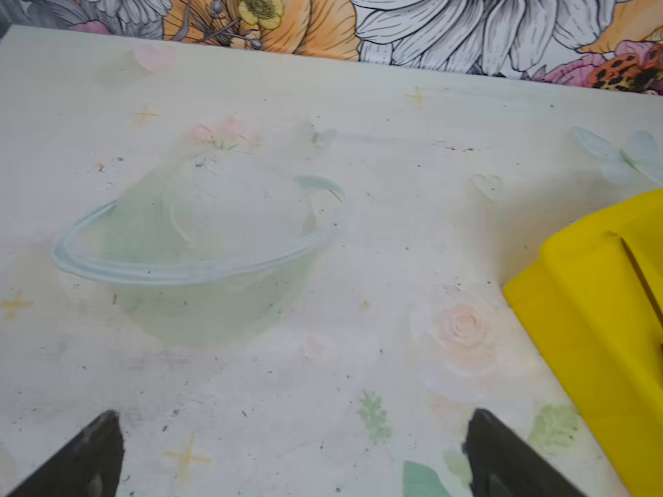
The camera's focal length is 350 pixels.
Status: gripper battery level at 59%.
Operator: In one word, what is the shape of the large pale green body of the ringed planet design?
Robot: Round
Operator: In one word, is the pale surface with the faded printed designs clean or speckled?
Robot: Speckled
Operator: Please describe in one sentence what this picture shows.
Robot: The picture shows a pale, speckled surface printed with a ringed planet, flowers and leaves, with a bright yellow object at the right, a floral pattern along the top and two dark gripper tips at the bottom.
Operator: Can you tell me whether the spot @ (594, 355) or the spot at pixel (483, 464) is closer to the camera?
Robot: spot at pixel (483, 464)
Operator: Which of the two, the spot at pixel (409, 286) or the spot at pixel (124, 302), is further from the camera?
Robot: spot at pixel (409, 286)
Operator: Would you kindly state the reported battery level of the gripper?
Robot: The reported gripper battery level is 59%.
